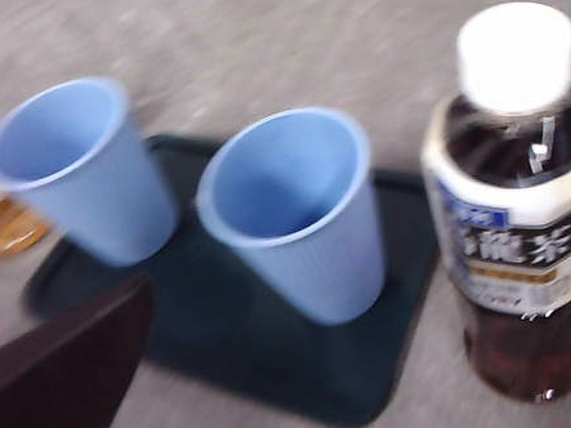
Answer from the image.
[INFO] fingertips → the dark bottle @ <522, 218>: 74 millimetres
